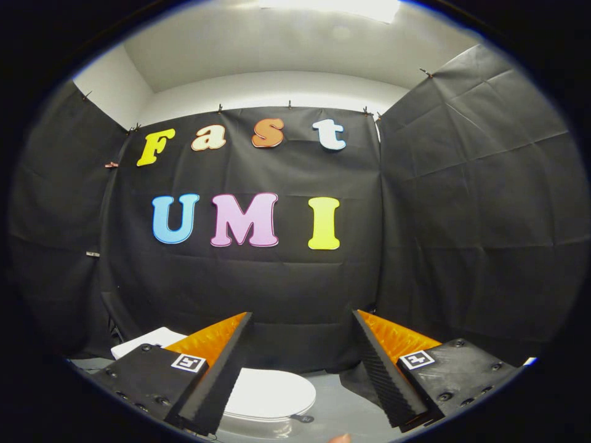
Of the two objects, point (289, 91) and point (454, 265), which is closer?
point (454, 265)

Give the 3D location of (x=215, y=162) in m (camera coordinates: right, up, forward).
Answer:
(-0.469, 0.395, 1.067)

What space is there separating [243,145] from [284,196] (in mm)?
453

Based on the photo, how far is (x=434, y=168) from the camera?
0.748 meters

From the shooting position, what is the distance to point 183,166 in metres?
1.052

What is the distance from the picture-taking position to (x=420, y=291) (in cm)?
74.2

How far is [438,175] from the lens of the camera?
0.729m

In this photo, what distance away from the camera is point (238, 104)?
3.977 ft

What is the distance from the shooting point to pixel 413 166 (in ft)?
2.866

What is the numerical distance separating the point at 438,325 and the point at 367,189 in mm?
887

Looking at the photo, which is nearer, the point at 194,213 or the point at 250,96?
the point at 194,213

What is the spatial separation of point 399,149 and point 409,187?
0.922 feet

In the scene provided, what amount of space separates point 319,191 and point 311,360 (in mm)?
1085

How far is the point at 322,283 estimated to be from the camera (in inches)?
37.60

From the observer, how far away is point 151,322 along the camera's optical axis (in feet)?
2.742

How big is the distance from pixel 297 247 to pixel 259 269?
22.7cm

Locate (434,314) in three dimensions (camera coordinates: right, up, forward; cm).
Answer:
(59.7, -45.7, 62.7)

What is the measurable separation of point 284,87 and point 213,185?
3.587 feet

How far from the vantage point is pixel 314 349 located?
878mm

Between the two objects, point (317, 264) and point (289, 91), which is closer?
point (317, 264)

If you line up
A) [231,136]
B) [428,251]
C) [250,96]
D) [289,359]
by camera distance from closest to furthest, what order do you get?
1. [428,251]
2. [289,359]
3. [231,136]
4. [250,96]

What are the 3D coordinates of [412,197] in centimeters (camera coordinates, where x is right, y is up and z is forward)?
(57.6, 14.5, 87.7)

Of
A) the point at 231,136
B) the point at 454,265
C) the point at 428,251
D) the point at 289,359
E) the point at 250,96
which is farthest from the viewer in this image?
the point at 250,96
